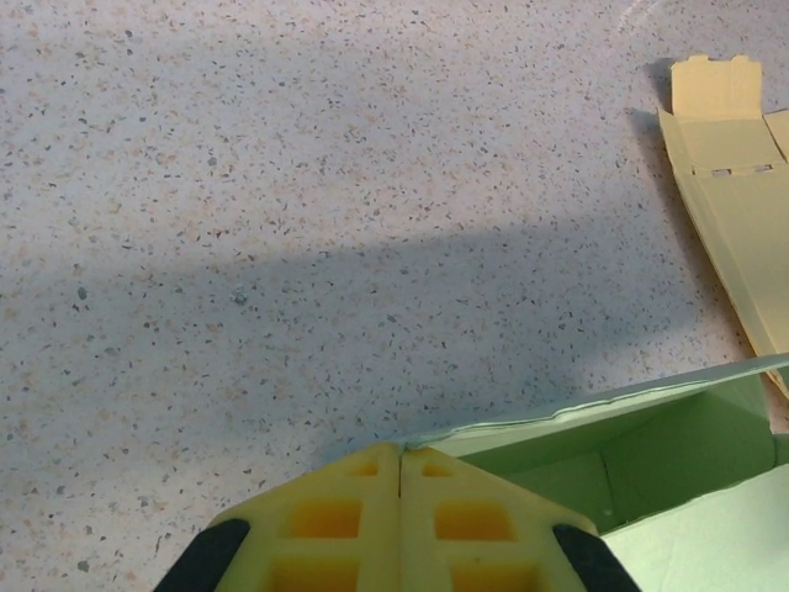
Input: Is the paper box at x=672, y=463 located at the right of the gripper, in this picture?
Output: Yes
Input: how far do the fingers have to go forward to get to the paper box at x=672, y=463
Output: About 0.077 metres.
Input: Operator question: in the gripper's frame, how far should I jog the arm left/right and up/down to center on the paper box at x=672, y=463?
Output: Right by 0.112 metres and down by 0.077 metres.
